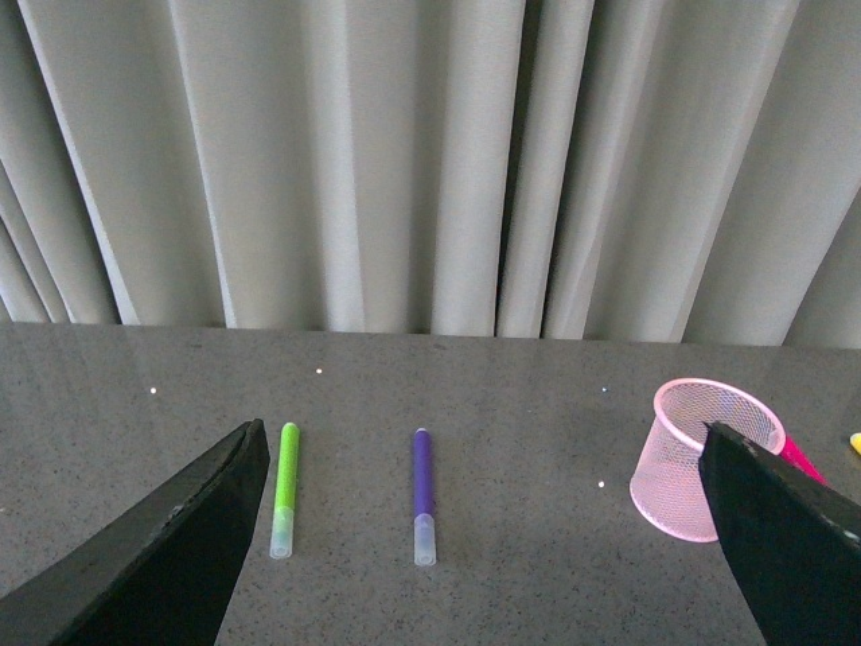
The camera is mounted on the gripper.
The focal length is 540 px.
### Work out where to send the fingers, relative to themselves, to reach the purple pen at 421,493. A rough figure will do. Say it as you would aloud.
Left two centimetres, down twenty-seven centimetres, forward twenty-four centimetres

